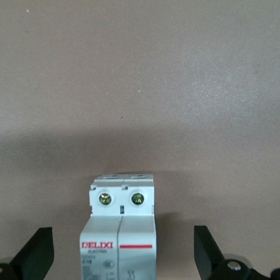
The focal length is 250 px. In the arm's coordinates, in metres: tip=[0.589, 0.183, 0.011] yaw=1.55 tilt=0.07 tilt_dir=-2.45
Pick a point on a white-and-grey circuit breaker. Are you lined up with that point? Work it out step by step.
White-and-grey circuit breaker: pixel (121, 237)
Where the gripper would land: (123, 232)
Error right in the picture ≈ 0.004 m
Error up in the picture ≈ 0.016 m
Picture right, in the arm's axes = (cos(yaw), sin(yaw)) = (cos(1.55), sin(1.55)) = (0.021, 1.000)
Picture up, in the arm's axes = (-sin(yaw), cos(yaw)) = (-1.000, 0.021)
Move = error right × picture right + error up × picture up = 0.004 × (0.021, 1.000) + 0.016 × (-1.000, 0.021) = (-0.016, 0.004) m
Goal = tip + move = (0.589, 0.183) + (-0.016, 0.004) = (0.573, 0.187) m
Distance to move = √((-0.016)² + 0.004²) = 0.016 m
Lined up (within 0.02 m)? 0.016 < 0.02, so yes
